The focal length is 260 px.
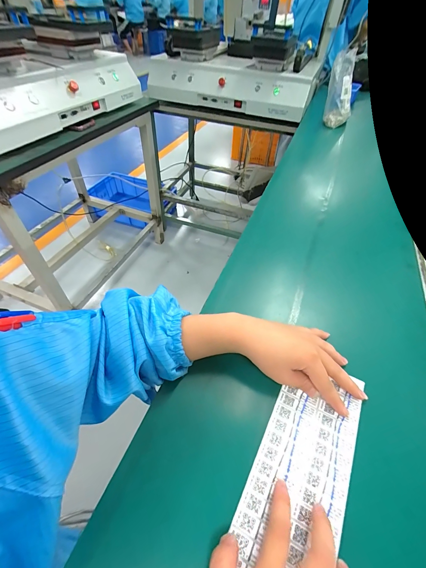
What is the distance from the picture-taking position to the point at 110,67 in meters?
0.877

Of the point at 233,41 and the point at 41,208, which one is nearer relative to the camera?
the point at 233,41

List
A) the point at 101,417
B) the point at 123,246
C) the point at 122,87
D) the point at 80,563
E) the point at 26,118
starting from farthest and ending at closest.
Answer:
the point at 123,246
the point at 122,87
the point at 26,118
the point at 101,417
the point at 80,563

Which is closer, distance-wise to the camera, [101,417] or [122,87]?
[101,417]

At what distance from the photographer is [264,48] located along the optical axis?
37.91 inches

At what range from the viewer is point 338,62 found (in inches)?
32.75

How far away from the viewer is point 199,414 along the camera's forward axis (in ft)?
0.888

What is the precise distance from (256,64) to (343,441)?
1224 millimetres

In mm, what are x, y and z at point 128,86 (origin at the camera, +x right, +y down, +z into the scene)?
(-306, -719, 936)

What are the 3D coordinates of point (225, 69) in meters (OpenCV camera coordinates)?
(0.051, -0.898, 1.078)

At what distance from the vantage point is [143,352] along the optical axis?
10.40 inches

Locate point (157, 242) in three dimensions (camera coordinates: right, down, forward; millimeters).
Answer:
(-363, -272, 1688)

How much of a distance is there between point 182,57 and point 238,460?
4.725ft

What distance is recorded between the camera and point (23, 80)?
2.179ft

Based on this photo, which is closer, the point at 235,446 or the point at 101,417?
the point at 235,446

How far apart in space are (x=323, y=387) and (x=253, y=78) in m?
1.196

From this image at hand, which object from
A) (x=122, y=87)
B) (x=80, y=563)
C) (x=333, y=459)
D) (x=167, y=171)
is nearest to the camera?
(x=80, y=563)

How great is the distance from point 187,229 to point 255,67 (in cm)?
93.1

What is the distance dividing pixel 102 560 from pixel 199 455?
100 mm

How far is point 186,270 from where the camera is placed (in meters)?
1.534

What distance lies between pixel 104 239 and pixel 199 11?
1309 millimetres

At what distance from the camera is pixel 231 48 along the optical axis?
1.159 metres

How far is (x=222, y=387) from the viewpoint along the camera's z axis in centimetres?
28.8
